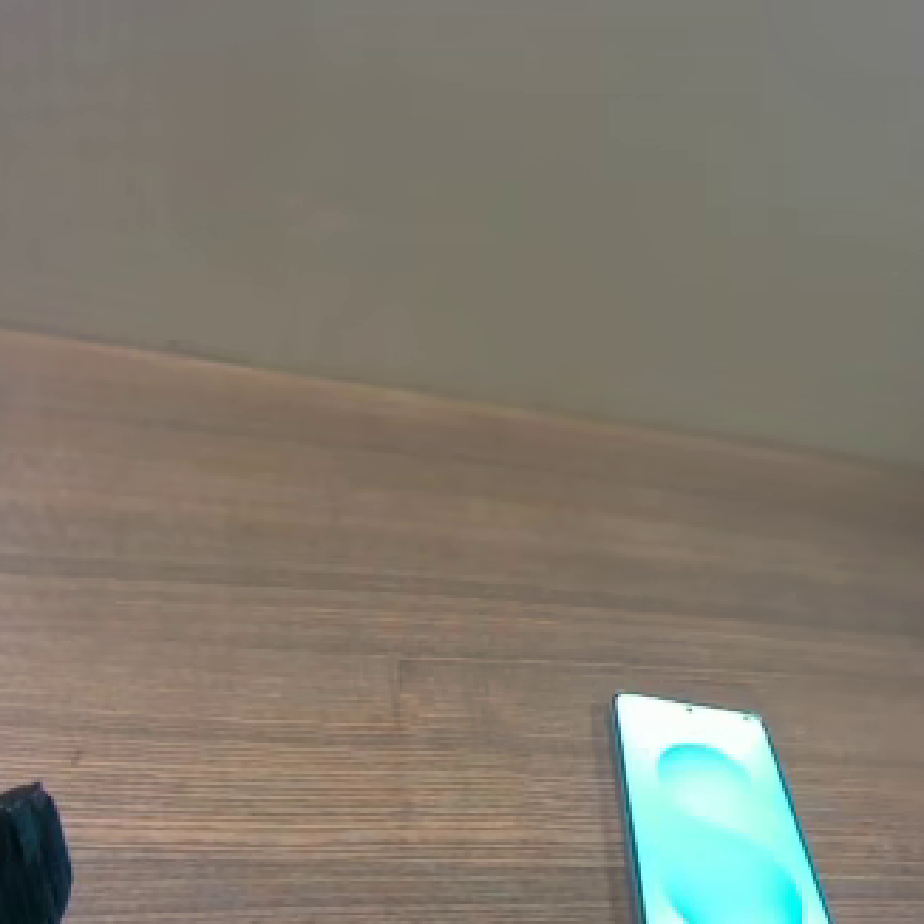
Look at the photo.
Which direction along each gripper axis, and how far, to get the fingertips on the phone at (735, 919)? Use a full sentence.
The three-part move needed to put the fingertips on the phone at (735, 919) is 2.8 inches right, 7.3 inches down and 5.7 inches forward.

